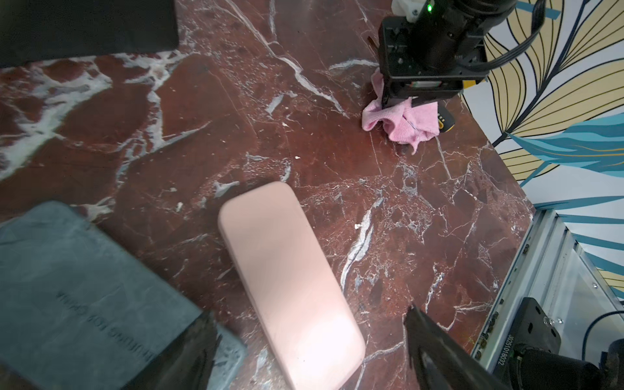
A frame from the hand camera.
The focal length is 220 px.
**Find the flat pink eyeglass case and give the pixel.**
x=287, y=269

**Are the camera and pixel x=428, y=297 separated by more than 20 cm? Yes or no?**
yes

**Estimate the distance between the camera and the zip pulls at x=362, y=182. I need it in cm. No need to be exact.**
zip pulls not visible

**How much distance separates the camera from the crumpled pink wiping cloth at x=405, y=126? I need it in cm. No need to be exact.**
29

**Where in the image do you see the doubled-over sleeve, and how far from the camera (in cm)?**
not in frame

